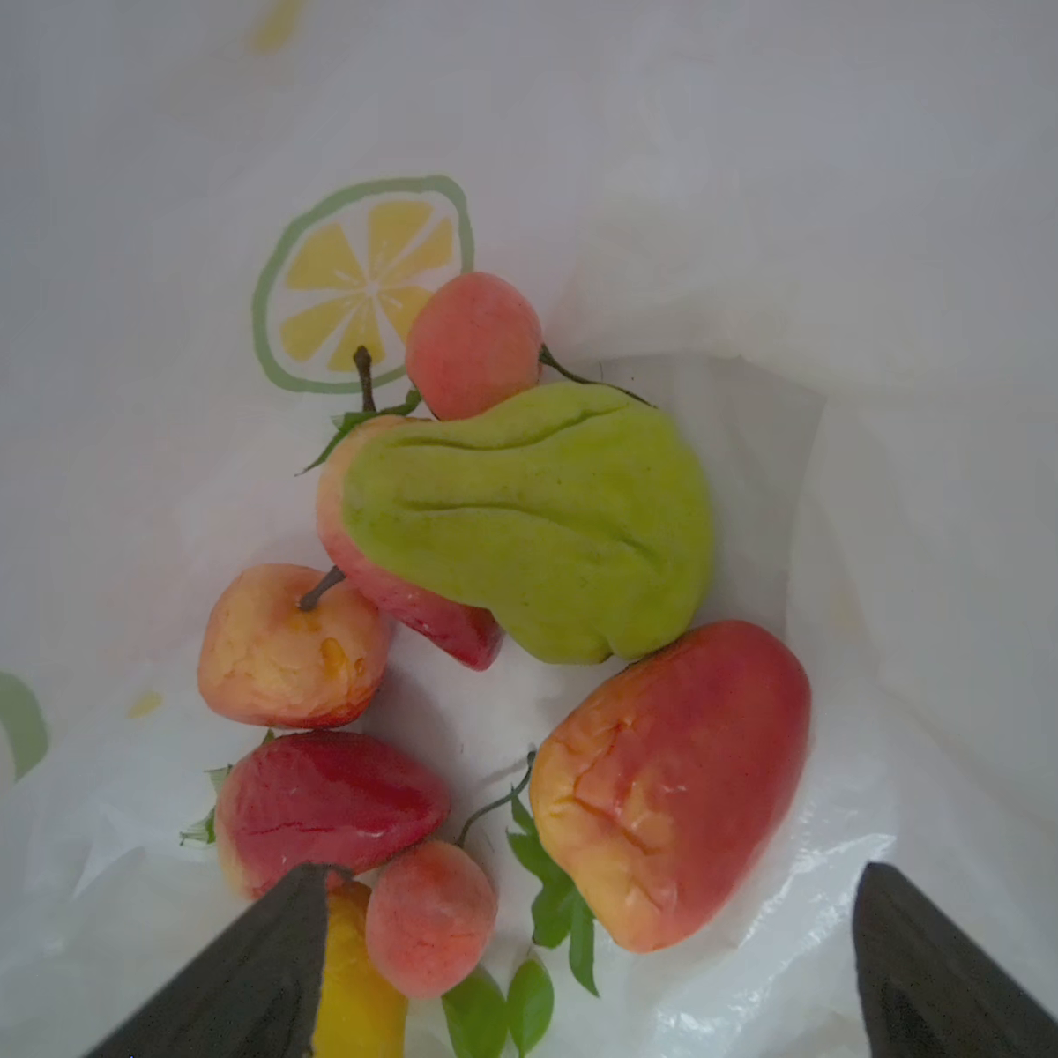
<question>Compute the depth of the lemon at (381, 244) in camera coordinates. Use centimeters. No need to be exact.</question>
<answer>22 cm or so.</answer>
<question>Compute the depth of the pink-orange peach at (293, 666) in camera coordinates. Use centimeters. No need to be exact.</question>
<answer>17 cm or so.</answer>
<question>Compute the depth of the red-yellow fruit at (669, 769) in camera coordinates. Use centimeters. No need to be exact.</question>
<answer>12 cm or so.</answer>
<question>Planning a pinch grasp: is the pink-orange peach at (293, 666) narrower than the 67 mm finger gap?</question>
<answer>yes</answer>
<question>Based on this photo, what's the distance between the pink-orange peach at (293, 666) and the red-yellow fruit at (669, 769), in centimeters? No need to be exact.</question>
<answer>About 11 cm apart.</answer>
